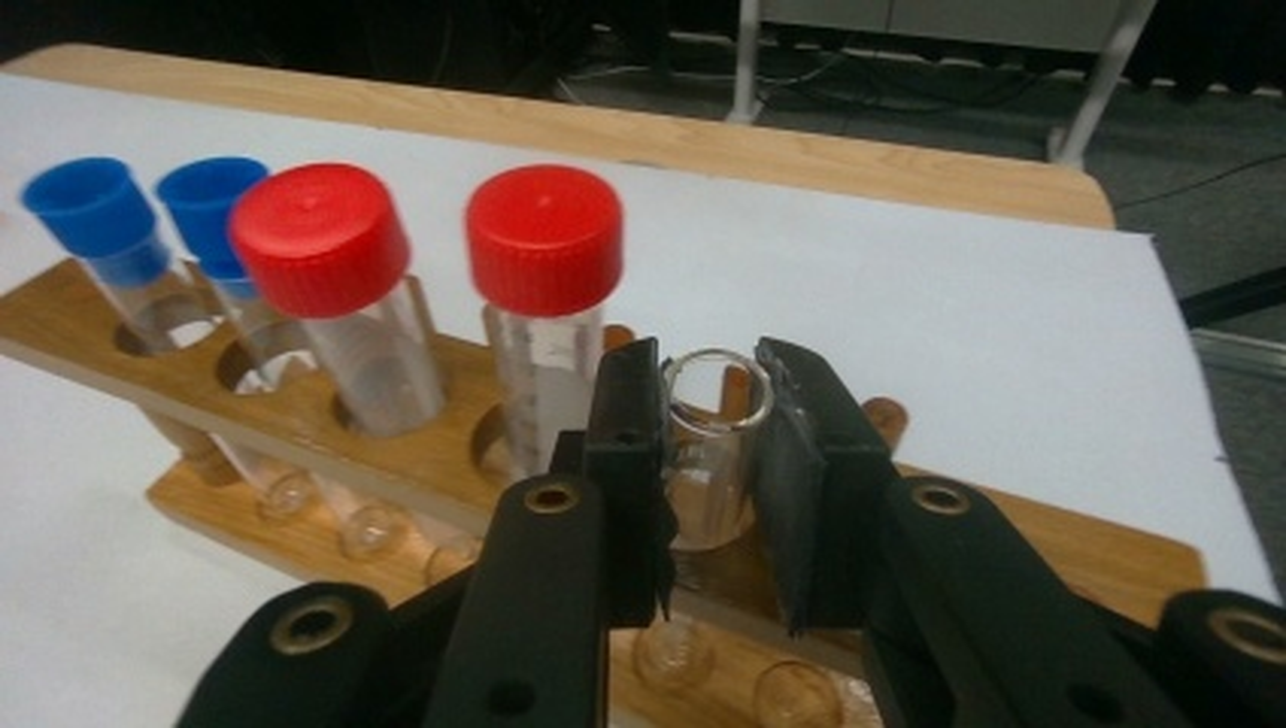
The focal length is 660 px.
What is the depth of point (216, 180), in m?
0.10
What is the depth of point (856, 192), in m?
0.36
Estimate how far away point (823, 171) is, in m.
0.37
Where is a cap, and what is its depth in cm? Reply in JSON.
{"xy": [541, 216], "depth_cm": 8.3}
